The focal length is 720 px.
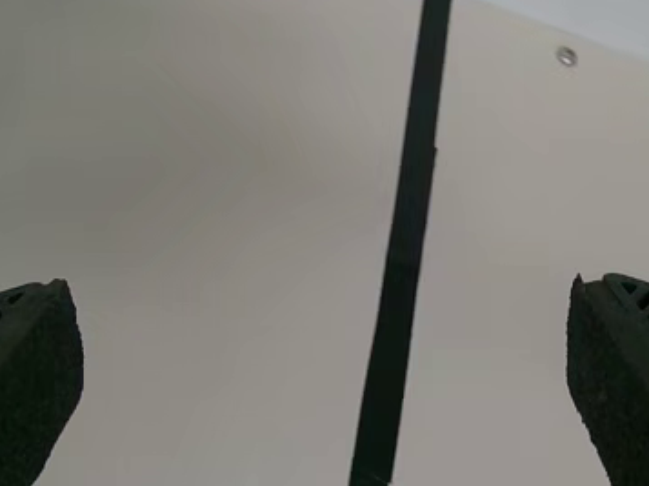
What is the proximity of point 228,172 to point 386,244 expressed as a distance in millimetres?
86

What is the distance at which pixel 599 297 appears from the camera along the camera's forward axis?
0.103m

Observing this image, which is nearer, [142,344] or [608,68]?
[142,344]

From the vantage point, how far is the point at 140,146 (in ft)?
1.155

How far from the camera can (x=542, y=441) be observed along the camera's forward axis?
34.0 cm

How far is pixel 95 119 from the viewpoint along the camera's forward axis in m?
0.352

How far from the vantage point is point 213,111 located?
368 mm

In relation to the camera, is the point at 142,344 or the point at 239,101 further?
the point at 239,101

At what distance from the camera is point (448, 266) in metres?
0.365

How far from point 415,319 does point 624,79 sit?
0.226m

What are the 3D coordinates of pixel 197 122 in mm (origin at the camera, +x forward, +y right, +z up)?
(364, -63, 60)

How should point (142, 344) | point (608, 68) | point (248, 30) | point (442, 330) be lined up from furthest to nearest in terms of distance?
point (608, 68)
point (248, 30)
point (442, 330)
point (142, 344)

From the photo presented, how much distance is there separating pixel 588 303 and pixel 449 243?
0.269 meters

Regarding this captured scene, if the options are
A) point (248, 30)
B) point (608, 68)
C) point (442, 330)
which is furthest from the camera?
point (608, 68)

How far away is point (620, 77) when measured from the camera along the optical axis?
0.445 metres

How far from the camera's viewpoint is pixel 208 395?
31.4 centimetres

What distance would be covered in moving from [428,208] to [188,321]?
0.449 ft

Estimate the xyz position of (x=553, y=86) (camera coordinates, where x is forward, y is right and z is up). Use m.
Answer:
(0.429, 0.140, 0.096)

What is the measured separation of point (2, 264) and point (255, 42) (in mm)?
172

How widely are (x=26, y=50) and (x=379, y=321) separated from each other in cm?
21.6

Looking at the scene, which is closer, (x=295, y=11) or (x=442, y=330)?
(x=442, y=330)

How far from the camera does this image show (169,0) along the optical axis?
1.272 ft

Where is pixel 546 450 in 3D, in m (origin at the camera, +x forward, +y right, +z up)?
(0.339, 0.108, -0.101)
